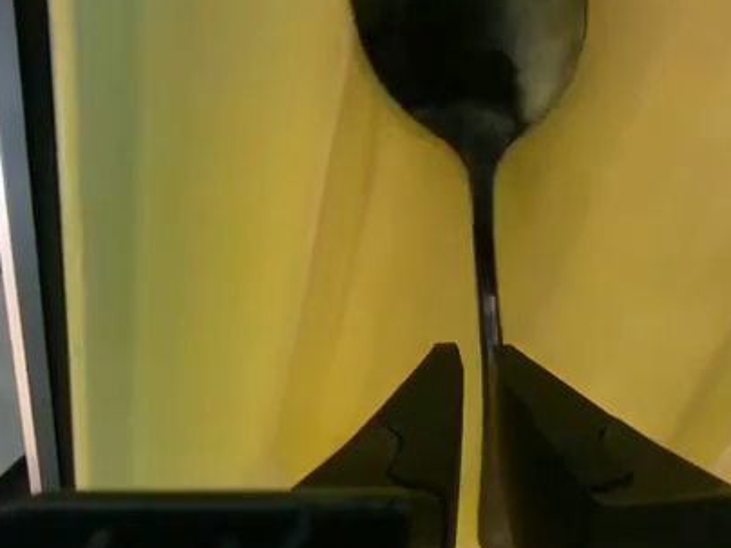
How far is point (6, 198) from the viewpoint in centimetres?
13.3

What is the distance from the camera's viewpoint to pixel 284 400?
162mm

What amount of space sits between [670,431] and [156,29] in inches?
5.62

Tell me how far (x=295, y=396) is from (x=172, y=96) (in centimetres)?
8.1

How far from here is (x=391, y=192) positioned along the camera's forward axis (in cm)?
12.5

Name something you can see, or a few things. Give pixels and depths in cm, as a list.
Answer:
- dark spoon (467, 26): 9.0 cm

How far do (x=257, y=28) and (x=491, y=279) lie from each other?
2.66 inches

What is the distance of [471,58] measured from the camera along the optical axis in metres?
0.092

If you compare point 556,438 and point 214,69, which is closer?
point 556,438

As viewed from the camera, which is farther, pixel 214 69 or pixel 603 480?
pixel 214 69

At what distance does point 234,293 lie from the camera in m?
0.146

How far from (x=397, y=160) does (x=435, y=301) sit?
0.112ft

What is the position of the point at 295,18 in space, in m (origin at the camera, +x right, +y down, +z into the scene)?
(-0.013, -0.048, 0.112)

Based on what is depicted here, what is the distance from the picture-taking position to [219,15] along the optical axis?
11.4 centimetres

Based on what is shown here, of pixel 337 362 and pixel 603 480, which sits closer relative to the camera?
pixel 603 480

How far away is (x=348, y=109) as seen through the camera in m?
0.118

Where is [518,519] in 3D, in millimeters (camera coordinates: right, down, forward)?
(22, 35, 81)

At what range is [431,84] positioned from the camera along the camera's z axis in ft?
0.313
